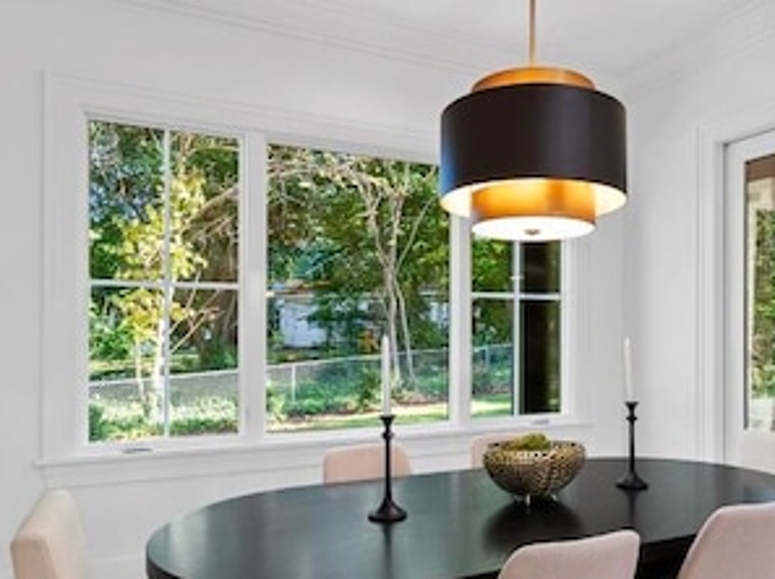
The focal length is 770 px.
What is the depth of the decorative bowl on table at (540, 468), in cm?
216.8
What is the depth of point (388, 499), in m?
2.023
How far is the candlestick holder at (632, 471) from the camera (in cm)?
245.9
